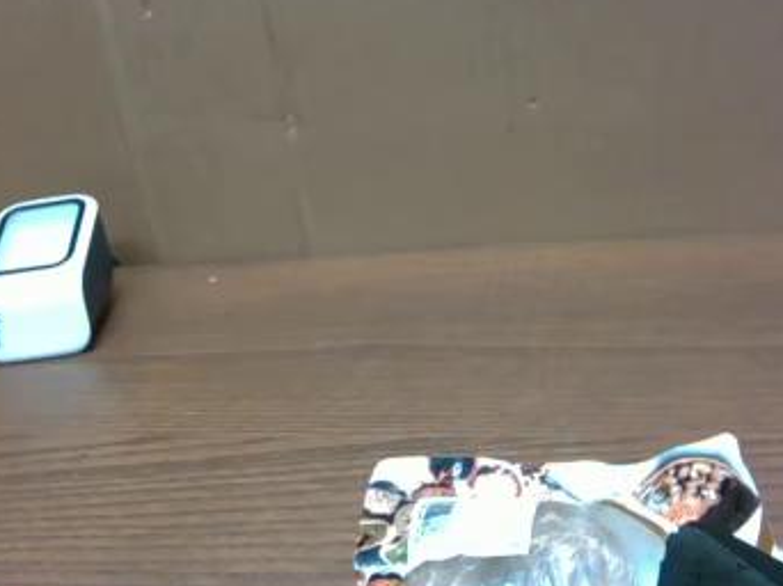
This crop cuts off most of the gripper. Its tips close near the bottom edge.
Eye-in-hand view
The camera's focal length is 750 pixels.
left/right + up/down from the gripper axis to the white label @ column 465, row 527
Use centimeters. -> right by 5.8 centimeters, down by 12.7 centimeters
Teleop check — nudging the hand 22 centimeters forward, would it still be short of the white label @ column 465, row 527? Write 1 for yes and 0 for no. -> 0
